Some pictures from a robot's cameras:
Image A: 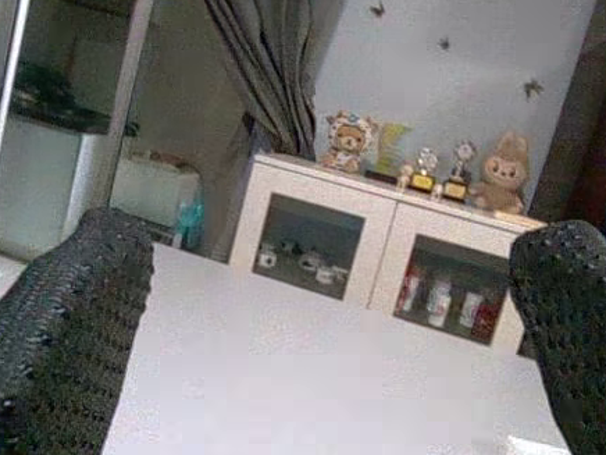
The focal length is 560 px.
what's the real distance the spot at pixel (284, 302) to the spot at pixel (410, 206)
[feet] approximately 1.6 feet
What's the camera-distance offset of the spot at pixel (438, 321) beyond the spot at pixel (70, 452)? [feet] approximately 4.2 feet
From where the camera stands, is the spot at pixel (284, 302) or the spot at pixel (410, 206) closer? the spot at pixel (284, 302)
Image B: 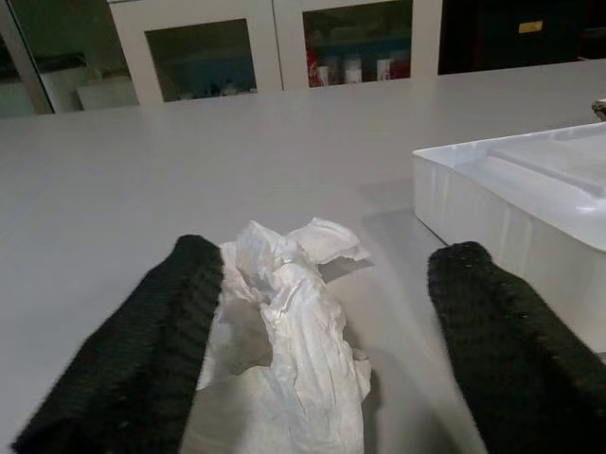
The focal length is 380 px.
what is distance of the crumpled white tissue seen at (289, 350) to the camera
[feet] approximately 0.3 feet
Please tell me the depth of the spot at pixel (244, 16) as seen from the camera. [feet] approximately 2.7 feet
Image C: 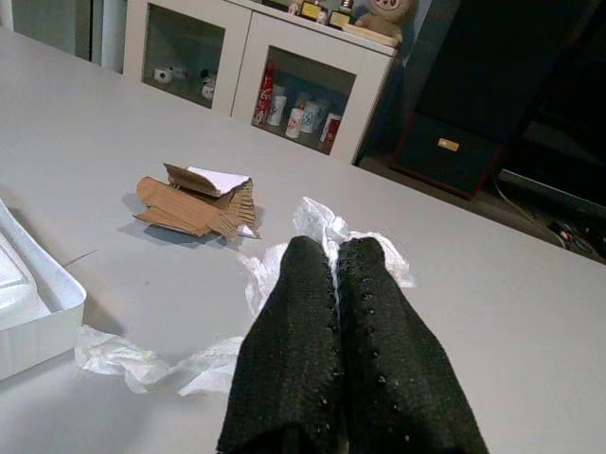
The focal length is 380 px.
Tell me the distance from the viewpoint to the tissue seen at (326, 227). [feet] approximately 0.4 feet
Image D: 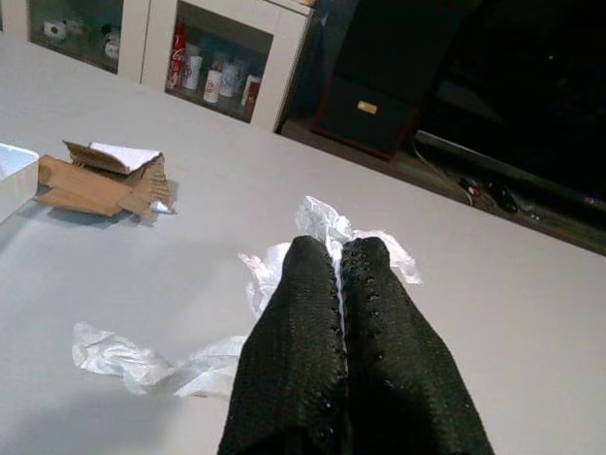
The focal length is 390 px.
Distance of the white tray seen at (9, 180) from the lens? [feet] approximately 0.9 feet
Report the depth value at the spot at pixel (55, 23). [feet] approximately 3.3 feet
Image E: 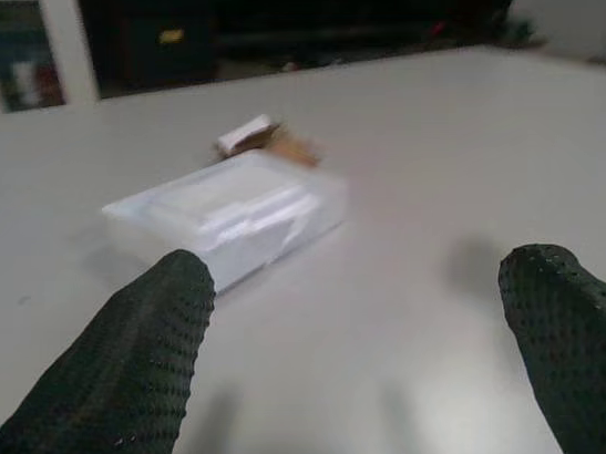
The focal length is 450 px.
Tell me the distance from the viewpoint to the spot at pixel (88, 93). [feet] approximately 3.2 feet
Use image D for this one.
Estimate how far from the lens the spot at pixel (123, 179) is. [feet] approximately 1.1 feet
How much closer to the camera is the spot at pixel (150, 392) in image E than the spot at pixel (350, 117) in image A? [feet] 4.7 feet
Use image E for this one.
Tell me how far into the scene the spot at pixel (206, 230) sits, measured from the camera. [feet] approximately 0.9 feet
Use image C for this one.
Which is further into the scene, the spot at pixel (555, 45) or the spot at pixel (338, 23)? the spot at pixel (338, 23)
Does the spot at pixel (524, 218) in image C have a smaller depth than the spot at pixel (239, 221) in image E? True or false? false
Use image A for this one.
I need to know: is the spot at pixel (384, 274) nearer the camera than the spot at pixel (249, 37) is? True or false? true
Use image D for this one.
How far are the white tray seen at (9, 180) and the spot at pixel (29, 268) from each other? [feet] approximately 0.2 feet
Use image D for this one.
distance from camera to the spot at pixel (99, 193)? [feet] approximately 1.0 feet
